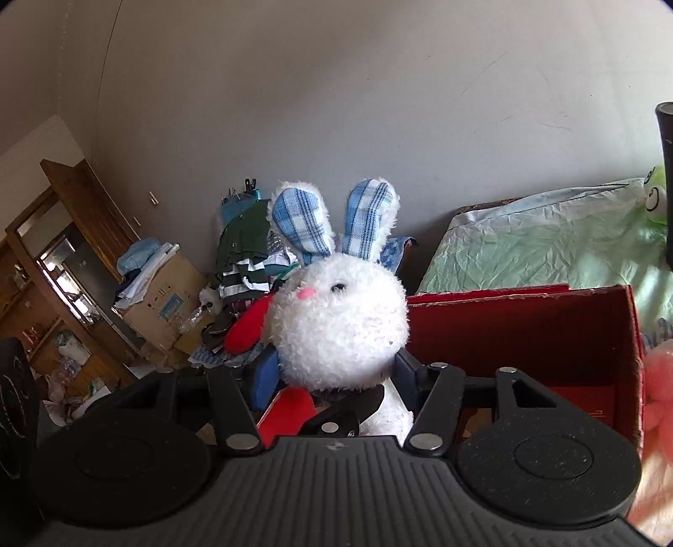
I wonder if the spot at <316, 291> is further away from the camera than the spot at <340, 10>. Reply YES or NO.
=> NO
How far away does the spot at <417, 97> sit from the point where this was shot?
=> about 56.1cm
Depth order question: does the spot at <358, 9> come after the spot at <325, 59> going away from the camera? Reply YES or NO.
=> NO
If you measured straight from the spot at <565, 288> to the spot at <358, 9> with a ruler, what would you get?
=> about 62.5cm
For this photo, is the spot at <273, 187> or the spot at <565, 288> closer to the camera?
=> the spot at <565, 288>
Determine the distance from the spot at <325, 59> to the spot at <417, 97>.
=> about 23.1cm
